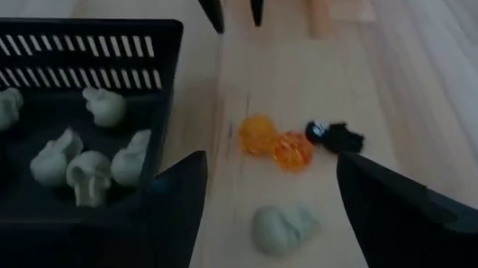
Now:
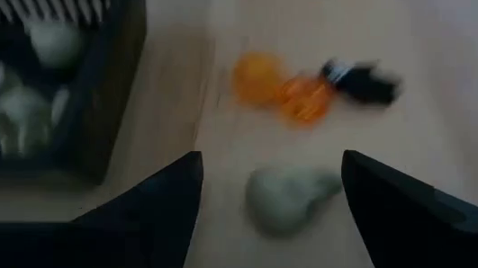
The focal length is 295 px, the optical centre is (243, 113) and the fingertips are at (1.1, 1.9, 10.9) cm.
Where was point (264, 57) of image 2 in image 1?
[262, 118]
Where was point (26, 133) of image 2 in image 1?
[94, 183]
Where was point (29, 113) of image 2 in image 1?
[96, 167]
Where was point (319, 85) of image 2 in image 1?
[304, 140]
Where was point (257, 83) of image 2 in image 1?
[257, 138]
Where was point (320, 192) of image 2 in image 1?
[305, 225]
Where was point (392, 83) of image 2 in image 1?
[361, 136]
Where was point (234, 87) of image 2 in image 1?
[240, 141]
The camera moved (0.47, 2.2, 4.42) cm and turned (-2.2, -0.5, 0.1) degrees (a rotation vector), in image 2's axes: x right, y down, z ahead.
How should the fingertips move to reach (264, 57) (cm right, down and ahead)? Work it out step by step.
Match in image 1: (262, 118)
Lens distortion: small
Without the rotation = (262, 118) rotated by (2.2, 0.5, -0.1) degrees = (265, 107)
Parallax in y = 107 − 57 = 50 px
Pixels from centre = 107 − 113 = -6 px
Depth = (focal length × move down − pixels from centre × move ahead) ÷ parallax = (295 × 2.2 − (-6) × 4.42) ÷ 50 = (649 − (-26.52)) ÷ 50 = 675.52 ÷ 50 = 13.5 cm
Right of the camera = (x − centre x) × depth ÷ focal length = (264 − 243) × 13.5 ÷ 295 = 1.0 cm
Down from the camera = (y − centre y) × depth ÷ focal length = (57 − 113) × 13.5 ÷ 295 = -2.6 cm
Offset = (right, down, depth) − fingertips = (1.0, -2.6, 13.5) − (1.1, 1.9, 10.9) = (-0.1, -4.5, 2.6) cm
If I closed now, would that point be between the fingertips? no
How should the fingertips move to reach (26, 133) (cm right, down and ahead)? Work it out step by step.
Match in image 1: (94, 183)
Lens distortion: small
Without the rotation = (94, 183) rotated by (2.2, 0.5, -0.1) degrees = (99, 171)
Parallax in x = 99 − 26 = 73 px
Pixels from centre = 99 − 243 = -144 px
Depth = (focal length × move right − pixels from centre × move ahead) ÷ parallax = (295 × 0.47 − (-144) × 4.42) ÷ 73 = (138.65 − (-636.48)) ÷ 73 = 775.13 ÷ 73 = 10.6 cm
Right of the camera = (x − centre x) × depth ÷ focal length = (26 − 243) × 10.6 ÷ 295 = -7.8 cm
Down from the camera = (y − centre y) × depth ÷ focal length = (133 − 113) × 10.6 ÷ 295 = 0.7 cm
Offset = (right, down, depth) − fingertips = (-7.8, 0.7, 10.6) − (1.1, 1.9, 10.9) = (-8.9, -1.2, -0.3) cm
If I closed now, would that point be between the fingertips? no
